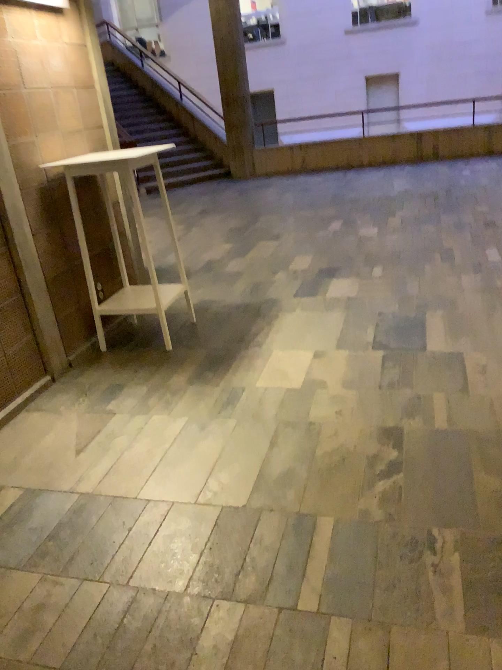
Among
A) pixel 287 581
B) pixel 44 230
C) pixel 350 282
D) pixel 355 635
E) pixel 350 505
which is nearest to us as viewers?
pixel 355 635

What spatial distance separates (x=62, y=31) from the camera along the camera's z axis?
340cm

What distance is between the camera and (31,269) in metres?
3.05

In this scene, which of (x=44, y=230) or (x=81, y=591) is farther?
(x=44, y=230)

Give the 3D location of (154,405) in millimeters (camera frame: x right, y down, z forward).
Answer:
(-494, 403, 2877)

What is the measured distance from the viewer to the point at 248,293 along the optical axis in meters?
4.22

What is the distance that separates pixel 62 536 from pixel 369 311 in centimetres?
240

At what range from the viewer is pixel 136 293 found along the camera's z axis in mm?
3871

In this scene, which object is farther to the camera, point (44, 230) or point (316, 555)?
point (44, 230)

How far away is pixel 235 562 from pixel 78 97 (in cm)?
303

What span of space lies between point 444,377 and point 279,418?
0.88 meters

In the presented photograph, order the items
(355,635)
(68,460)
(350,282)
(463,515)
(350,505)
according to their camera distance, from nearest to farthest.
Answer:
(355,635), (463,515), (350,505), (68,460), (350,282)

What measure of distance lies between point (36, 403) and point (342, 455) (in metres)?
1.73

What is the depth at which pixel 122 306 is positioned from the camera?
12.3 ft

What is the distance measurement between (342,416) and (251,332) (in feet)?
3.89

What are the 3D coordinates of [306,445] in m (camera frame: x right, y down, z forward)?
(0.24, 0.51, 2.41)

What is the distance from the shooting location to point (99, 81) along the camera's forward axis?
3.84m

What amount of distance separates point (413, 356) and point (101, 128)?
8.46 feet

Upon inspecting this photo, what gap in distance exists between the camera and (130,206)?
3414 mm

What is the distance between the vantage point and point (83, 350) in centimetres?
357

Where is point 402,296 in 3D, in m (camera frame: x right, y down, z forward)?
(1.07, -0.22, 3.89)

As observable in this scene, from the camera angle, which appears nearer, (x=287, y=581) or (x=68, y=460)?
(x=287, y=581)

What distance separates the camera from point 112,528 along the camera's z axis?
2.04 meters
